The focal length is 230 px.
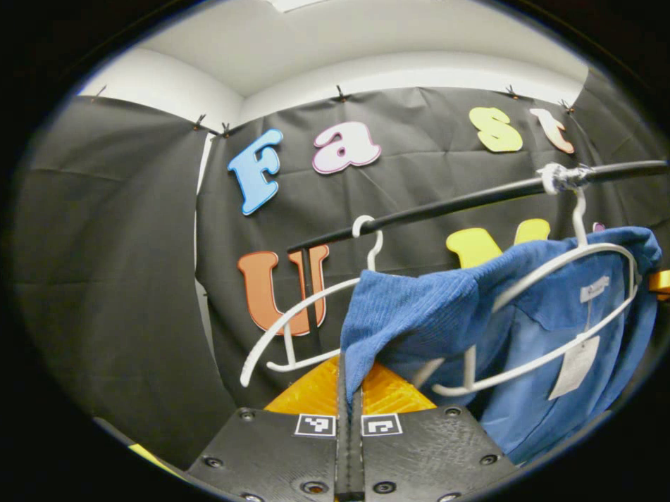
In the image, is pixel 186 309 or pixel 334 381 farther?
pixel 186 309

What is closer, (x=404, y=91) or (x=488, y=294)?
(x=488, y=294)

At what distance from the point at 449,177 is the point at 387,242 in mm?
290

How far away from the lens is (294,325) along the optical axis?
61.0 cm

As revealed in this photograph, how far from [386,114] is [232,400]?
1289 mm

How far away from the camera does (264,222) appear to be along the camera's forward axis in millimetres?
701

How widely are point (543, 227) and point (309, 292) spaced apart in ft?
2.196

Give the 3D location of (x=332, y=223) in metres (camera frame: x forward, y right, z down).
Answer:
(0.640, -0.007, -0.089)

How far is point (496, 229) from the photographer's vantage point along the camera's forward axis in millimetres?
511

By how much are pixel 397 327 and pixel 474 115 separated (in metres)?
0.894

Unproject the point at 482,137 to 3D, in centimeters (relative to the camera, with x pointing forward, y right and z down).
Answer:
(54.4, 48.2, -44.1)

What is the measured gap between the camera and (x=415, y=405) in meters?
0.071

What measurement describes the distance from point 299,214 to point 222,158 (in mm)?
499

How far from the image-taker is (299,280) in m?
0.646

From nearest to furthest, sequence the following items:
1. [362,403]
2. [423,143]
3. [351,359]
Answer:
1. [362,403]
2. [351,359]
3. [423,143]

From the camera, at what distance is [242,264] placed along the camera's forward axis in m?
0.689

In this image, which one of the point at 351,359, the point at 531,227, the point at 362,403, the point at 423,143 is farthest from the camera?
the point at 423,143

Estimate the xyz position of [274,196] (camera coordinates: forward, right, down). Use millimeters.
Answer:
(699, -199, -201)

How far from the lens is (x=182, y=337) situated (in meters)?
0.537

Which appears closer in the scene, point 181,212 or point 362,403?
point 362,403

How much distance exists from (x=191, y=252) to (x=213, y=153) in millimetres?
504

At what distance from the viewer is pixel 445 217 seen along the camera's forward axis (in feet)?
1.828

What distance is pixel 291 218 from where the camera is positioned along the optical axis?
0.678 meters
